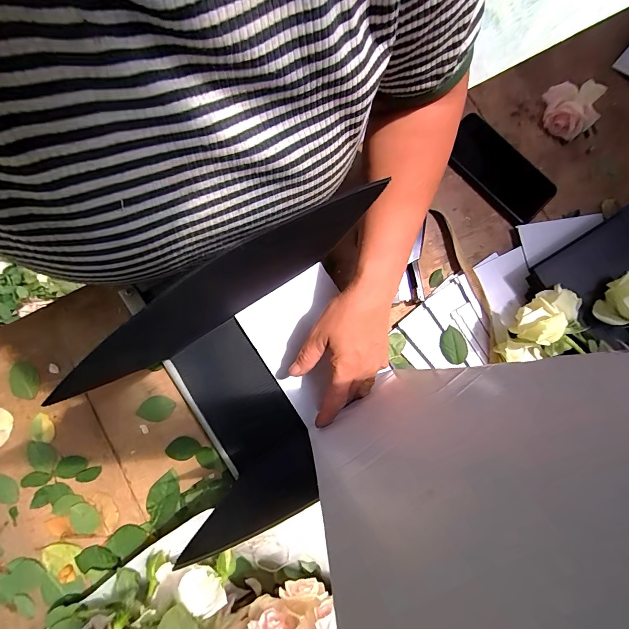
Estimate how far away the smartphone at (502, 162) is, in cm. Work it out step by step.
Edge pixels: (460, 123), (547, 203)
Actual size across the view ≈ 15.8 cm
Size in pixels = √((547 − 460)² + (203 − 123)²) = 118 px
Focal length ≈ 350 px
Depth = focal length × actual size ÷ size in pixels = 350 × 15.8 ÷ 118 = 46.9 cm
